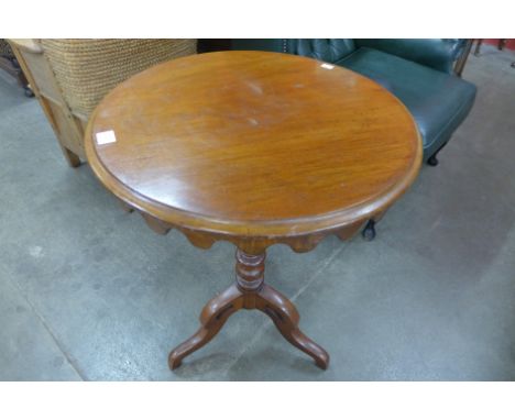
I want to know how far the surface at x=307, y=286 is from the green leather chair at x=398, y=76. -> 0.77 meters.
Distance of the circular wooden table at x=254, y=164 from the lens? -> 0.87 meters.
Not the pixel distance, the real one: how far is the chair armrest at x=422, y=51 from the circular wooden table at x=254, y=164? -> 1.07 meters.
